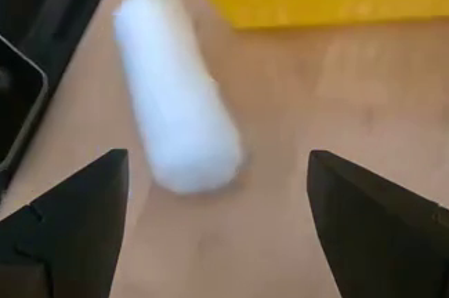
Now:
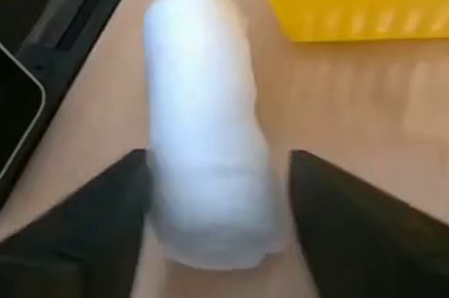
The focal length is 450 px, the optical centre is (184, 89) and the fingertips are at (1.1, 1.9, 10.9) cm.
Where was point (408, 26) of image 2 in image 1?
[321, 15]
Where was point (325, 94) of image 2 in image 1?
[261, 67]
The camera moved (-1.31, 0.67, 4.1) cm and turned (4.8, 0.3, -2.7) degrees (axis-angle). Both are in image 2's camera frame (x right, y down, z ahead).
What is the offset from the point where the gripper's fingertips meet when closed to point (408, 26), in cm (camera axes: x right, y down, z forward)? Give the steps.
In image 1: (321, 15)
Lens distortion: small
With the camera's turn undone = (321, 15) rotated by (-4.8, -0.3, 2.7) degrees = (320, 60)
Disparity in x = 320 - 408 = -88 px
Pixels from centre = 320 - 184 = 136 px
Depth = (focal length * move right - pixels from centre * move ahead) / disparity = (450 * (-1.31) - 136 * 4.1) / (-88) = (-589.5 - 557.6) / (-88) = -1147.1 / (-88) = 13.0 cm
Right of the camera = (x - centre x) * depth / focal length = (408 - 184) * 13.0 / 450 = 6.5 cm
Down from the camera = (y - centre y) * depth / focal length = (26 - 89) * 13.0 / 450 = -1.8 cm
From the fingertips = (right, down, depth) - fingertips = (6.5, -1.8, 13.0) - (1.1, 1.9, 10.9) = (5.4, -3.7, 2.1) cm
Would closing now pinch that exact spot? no
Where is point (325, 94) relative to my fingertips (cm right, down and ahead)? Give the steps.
In image 1: (261, 67)
Lens distortion: small
With the camera's turn undone = (261, 67) rotated by (-4.8, -0.3, 2.7) degrees = (259, 108)
Disparity in x = 259 - 325 = -66 px
Pixels from centre = 259 - 184 = 75 px
Depth = (focal length * move right - pixels from centre * move ahead) / disparity = (450 * (-1.31) - 75 * 4.1) / (-66) = (-589.5 - 307.5) / (-66) = -897 / (-66) = 13.6 cm
Right of the camera = (x - centre x) * depth / focal length = (325 - 184) * 13.6 / 450 = 4.3 cm
Down from the camera = (y - centre y) * depth / focal length = (94 - 89) * 13.6 / 450 = 0.2 cm
From the fingertips = (right, down, depth) - fingertips = (4.3, 0.2, 13.6) - (1.1, 1.9, 10.9) = (3.2, -1.7, 2.7) cm
Would closing now pinch that exact spot? no
